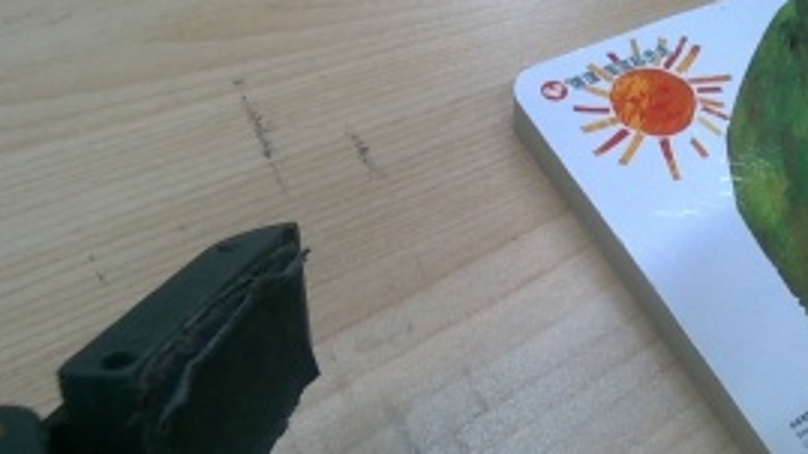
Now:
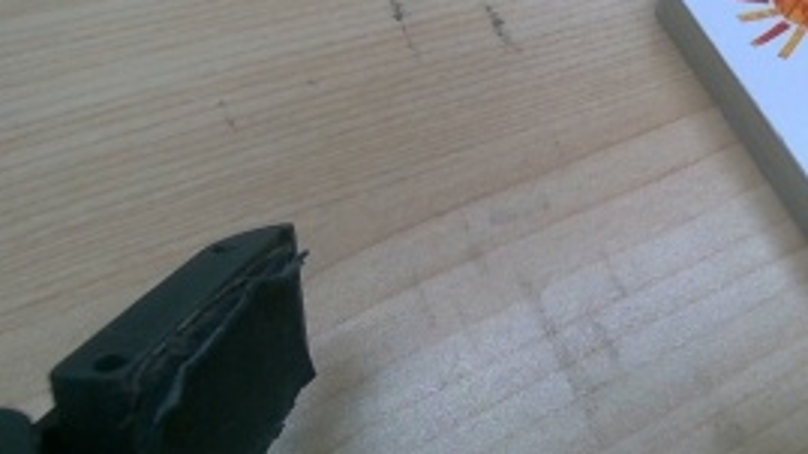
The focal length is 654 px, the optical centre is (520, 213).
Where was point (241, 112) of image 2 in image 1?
[112, 265]
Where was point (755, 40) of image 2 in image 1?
[597, 149]
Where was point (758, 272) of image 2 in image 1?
[613, 371]
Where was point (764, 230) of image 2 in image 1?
[618, 328]
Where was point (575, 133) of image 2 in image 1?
[437, 252]
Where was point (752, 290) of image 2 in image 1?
[608, 389]
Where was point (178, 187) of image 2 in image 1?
[47, 349]
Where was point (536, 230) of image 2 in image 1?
[400, 353]
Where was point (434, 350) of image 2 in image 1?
out of view
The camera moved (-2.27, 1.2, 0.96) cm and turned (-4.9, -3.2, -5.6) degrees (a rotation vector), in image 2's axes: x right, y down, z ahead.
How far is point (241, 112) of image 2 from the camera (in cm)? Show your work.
Match in image 1: (112, 265)
Lens distortion: small
Corrected for the turn = (112, 265) rotated by (4.9, 3.2, 5.6) degrees = (161, 171)
Disparity in x = 161 - 241 = -80 px
Pixels from centre = 161 - 520 = -359 px
Depth = (focal length * move right - pixels from centre * move ahead) / disparity = (654 * (-2.27) - (-359) * 0.96) / (-80) = (-1484.58 - (-344.64)) / (-80) = -1139.94 / (-80) = 14.2 cm
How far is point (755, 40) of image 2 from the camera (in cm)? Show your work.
Match in image 1: (597, 149)
Lens distortion: small
Corrected for the turn = (597, 149) rotated by (4.9, 3.2, 5.6) degrees = (644, 101)
Disparity in x = 644 - 755 = -111 px
Pixels from centre = 644 - 520 = 124 px
Depth = (focal length * move right - pixels from centre * move ahead) / disparity = (654 * (-2.27) - 124 * 0.96) / (-111) = (-1484.58 - 119.04) / (-111) = -1603.62 / (-111) = 14.4 cm
